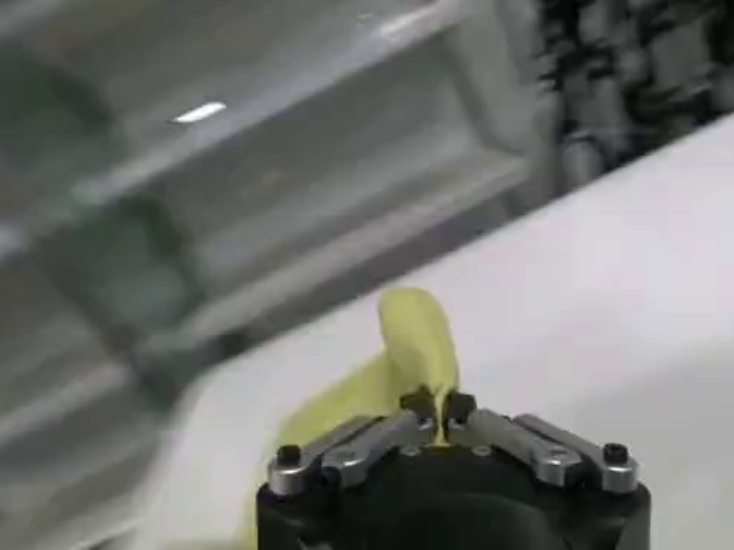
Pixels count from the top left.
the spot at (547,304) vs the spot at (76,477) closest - The spot at (547,304).
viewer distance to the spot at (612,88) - 1.09 m.
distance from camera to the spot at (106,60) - 1.30 m.
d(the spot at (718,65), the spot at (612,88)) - 0.45 m.
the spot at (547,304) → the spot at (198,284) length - 1.17 m.
